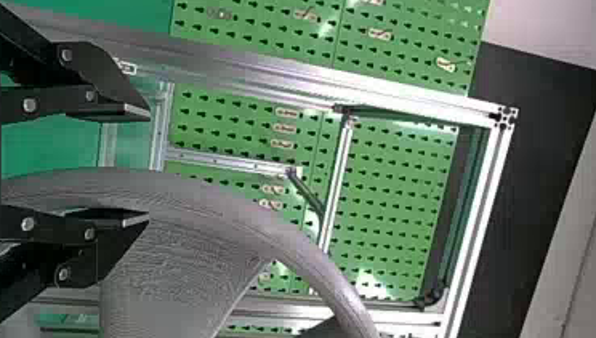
The spot at pixel (354, 173) has a depth from the camera of 4 feet.
The spot at pixel (518, 180) has a depth from the camera of 5 feet.
The spot at pixel (457, 173) has a depth from the camera of 4 feet.
The spot at pixel (510, 68) has a depth from the camera of 4 feet.
The spot at pixel (197, 117) has a depth from the camera of 3 feet.
The spot at pixel (566, 143) has a depth from the camera of 5 feet.
The camera sees the spot at pixel (369, 112) at a depth of 2 feet.
